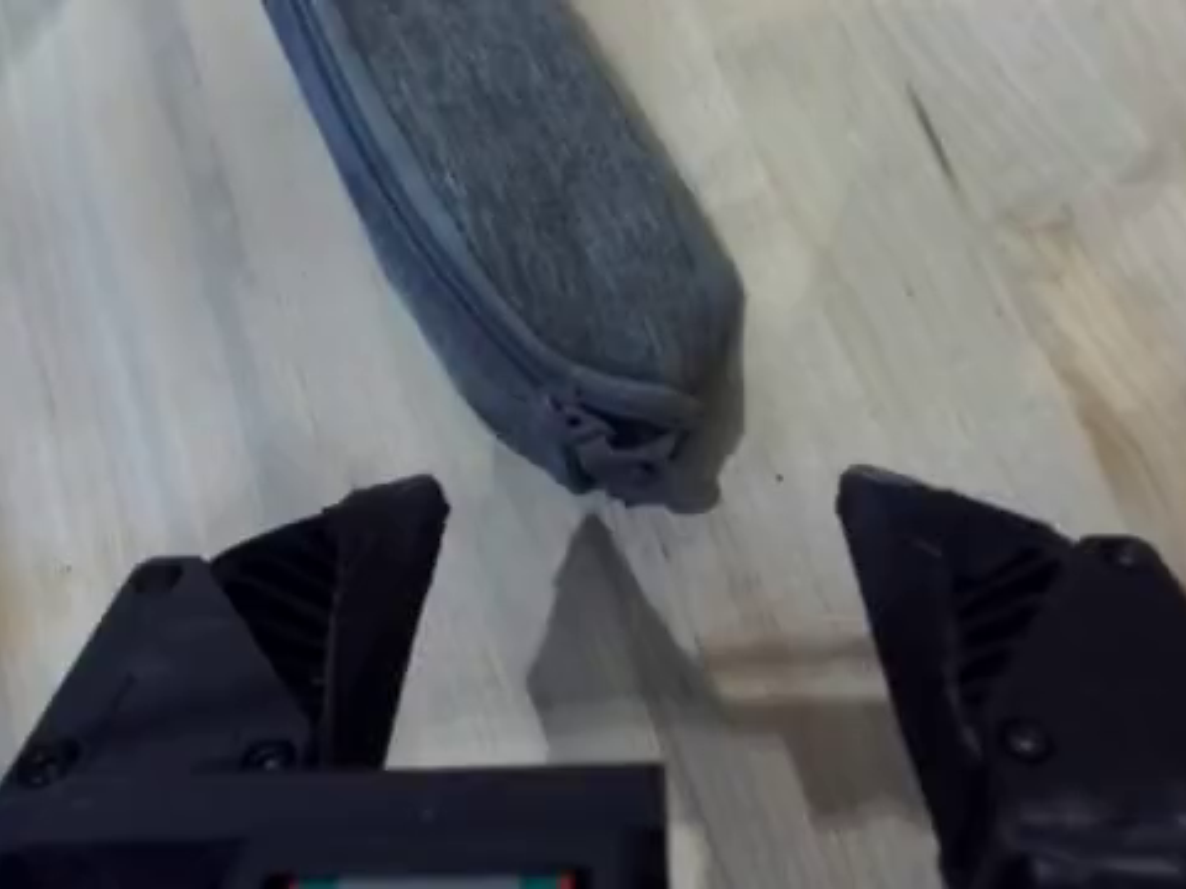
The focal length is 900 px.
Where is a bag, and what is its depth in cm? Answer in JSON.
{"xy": [557, 262], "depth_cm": 21.0}
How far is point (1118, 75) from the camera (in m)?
0.231
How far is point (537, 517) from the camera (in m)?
0.279
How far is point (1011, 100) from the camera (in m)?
0.240
